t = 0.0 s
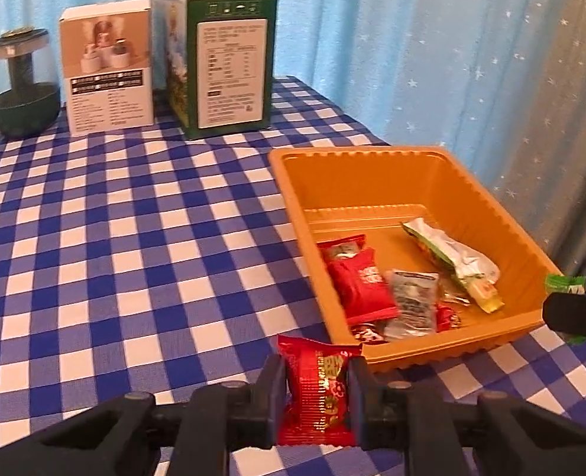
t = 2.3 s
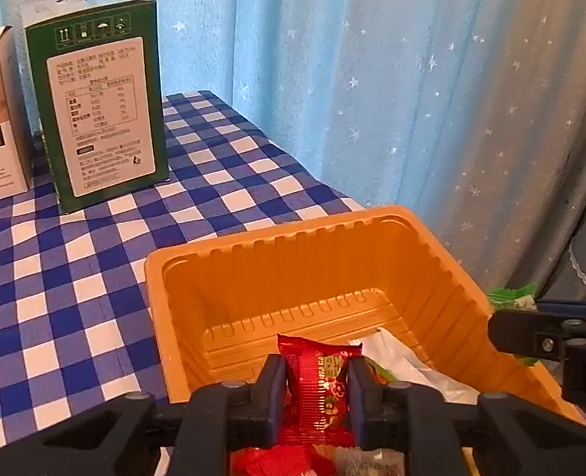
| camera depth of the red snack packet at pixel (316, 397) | 0.14 m |
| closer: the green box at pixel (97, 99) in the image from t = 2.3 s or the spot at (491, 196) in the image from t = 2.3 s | the green box at pixel (97, 99) in the image from t = 2.3 s |
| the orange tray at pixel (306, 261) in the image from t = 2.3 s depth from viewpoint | 0.34 m |
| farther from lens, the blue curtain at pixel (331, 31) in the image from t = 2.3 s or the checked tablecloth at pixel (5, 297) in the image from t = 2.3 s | the blue curtain |
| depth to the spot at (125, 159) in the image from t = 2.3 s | 0.43 m |
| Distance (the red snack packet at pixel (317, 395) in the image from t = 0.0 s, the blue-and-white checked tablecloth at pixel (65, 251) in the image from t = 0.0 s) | 0.36 m |
